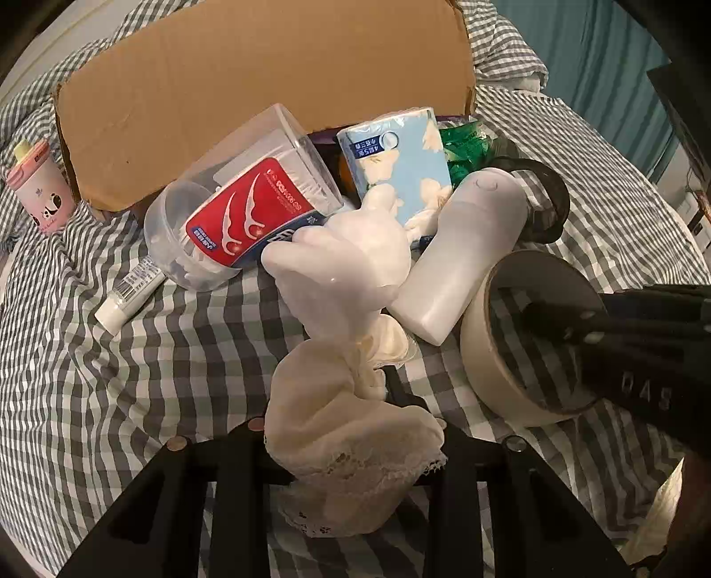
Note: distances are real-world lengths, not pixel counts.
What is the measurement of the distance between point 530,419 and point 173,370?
6.59 inches

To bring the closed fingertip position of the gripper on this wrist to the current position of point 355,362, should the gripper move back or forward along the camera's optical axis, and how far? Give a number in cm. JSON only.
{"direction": "back", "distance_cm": 3.8}

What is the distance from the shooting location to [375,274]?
0.100m

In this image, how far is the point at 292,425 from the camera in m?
0.072

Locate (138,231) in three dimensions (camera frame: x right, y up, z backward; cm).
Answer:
(-16.7, 5.9, -17.0)

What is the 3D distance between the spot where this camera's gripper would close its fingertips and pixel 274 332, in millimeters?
39

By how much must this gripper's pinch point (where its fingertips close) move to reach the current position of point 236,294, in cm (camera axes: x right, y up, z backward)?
(-5.6, 4.0, -0.5)

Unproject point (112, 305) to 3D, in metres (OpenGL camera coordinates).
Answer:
(-0.138, 0.000, -0.120)

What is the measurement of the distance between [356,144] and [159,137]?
0.106 metres

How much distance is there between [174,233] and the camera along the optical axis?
105 mm

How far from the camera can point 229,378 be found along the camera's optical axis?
117mm

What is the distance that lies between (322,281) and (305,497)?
0.237 ft

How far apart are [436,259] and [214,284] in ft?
0.366

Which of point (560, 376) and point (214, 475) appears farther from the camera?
point (560, 376)

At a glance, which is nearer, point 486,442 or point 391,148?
point 486,442

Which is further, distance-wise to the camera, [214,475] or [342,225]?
[342,225]

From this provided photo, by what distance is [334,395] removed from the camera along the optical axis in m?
0.079

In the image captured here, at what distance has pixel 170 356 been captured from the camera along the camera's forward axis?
0.394ft

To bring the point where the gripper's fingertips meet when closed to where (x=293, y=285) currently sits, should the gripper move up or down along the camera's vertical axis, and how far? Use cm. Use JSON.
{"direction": "up", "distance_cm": 4.2}

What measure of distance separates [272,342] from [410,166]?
0.110 m

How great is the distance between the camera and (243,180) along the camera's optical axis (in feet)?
0.306

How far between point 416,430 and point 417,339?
6.1cm

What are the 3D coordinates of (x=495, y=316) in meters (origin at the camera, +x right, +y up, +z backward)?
(0.080, -0.006, -0.129)

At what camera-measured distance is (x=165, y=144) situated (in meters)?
0.105

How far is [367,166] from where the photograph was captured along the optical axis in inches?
4.63
